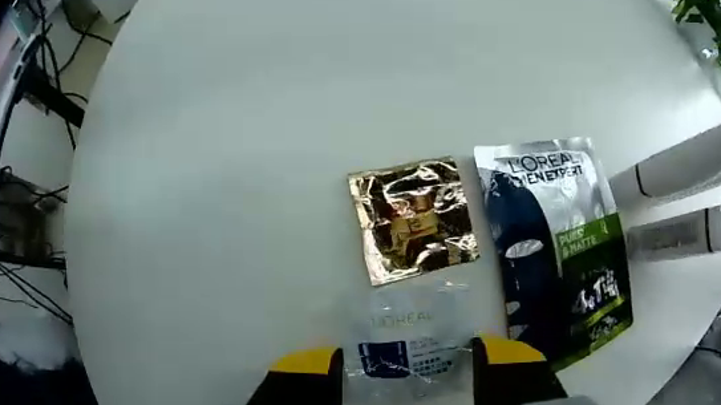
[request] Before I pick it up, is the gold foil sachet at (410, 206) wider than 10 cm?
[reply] no
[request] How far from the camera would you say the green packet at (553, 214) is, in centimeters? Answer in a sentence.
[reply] From the viewpoint of this photo, the green packet at (553, 214) is 16.0 cm away.
